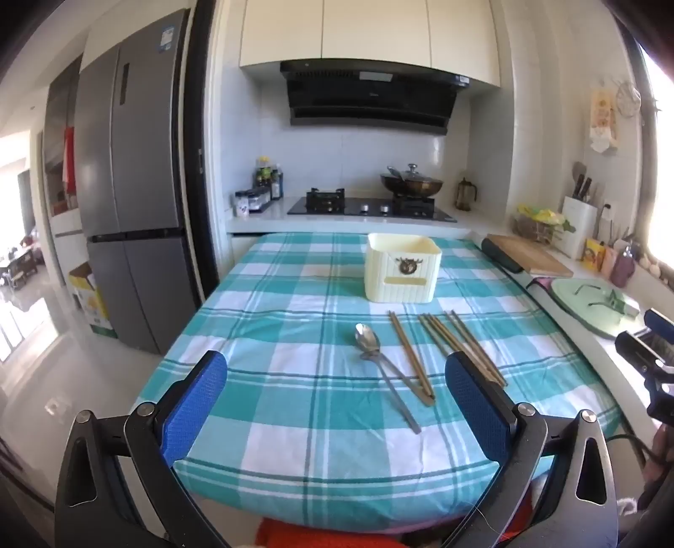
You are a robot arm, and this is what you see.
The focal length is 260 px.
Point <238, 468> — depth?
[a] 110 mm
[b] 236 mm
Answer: [b] 236 mm
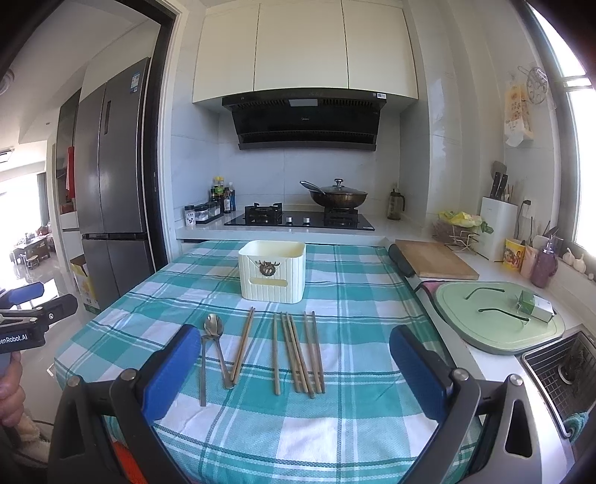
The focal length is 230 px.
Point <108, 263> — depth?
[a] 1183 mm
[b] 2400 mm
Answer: [a] 1183 mm
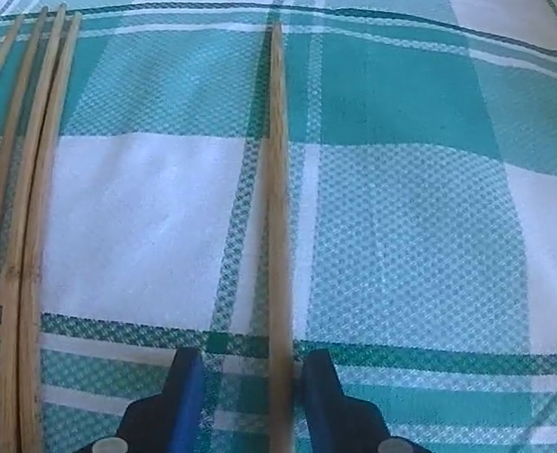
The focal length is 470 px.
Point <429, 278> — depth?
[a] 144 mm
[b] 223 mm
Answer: [a] 144 mm
